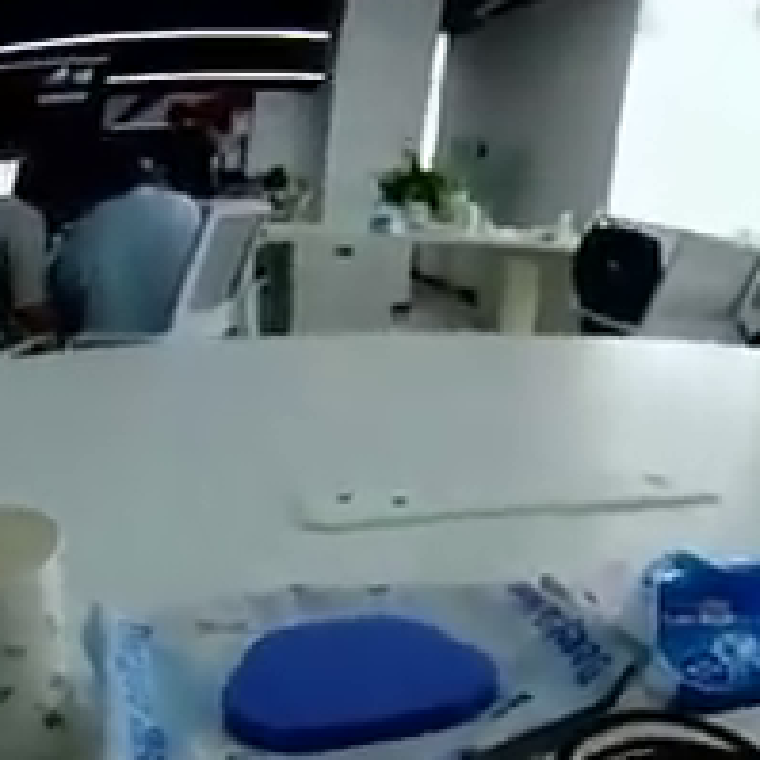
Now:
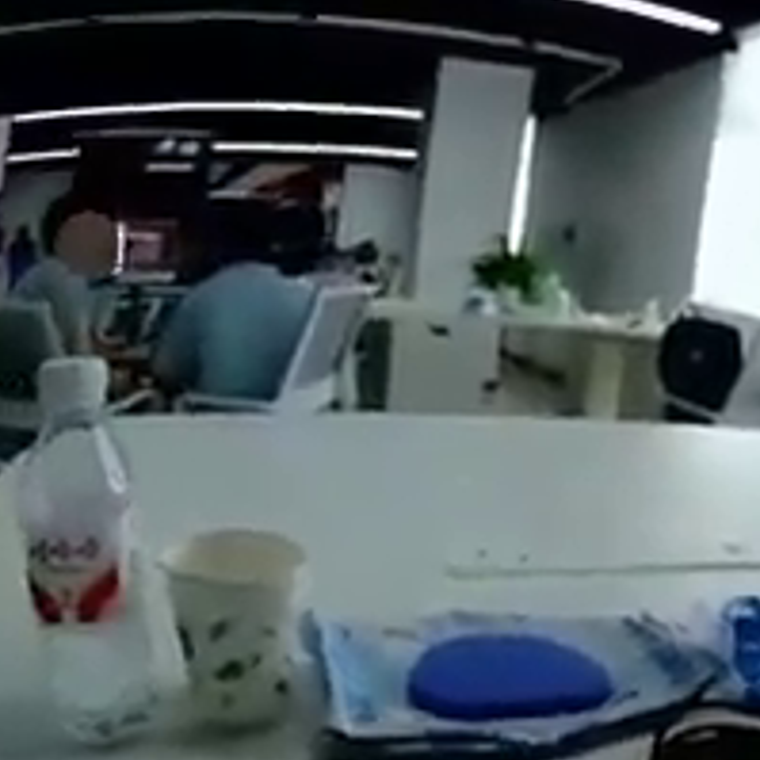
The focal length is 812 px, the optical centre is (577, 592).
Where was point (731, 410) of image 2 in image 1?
[650, 321]
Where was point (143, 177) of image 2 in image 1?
[36, 112]
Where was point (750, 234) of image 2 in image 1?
[669, 145]
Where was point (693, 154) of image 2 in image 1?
[610, 66]
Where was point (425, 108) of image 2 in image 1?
[332, 28]
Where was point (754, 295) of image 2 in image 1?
[673, 207]
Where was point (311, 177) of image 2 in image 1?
[219, 105]
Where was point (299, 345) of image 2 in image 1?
[190, 272]
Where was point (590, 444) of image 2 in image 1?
[489, 362]
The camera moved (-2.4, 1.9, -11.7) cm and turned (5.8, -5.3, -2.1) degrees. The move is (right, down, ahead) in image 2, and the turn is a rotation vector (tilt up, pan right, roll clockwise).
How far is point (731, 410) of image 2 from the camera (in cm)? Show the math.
In image 1: (650, 321)
Lens distortion: too large to triangulate
Depth ≈ 264.7 cm
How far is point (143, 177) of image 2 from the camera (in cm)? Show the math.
In image 1: (36, 112)
Lens distortion: too large to triangulate
Depth ≈ 271.0 cm
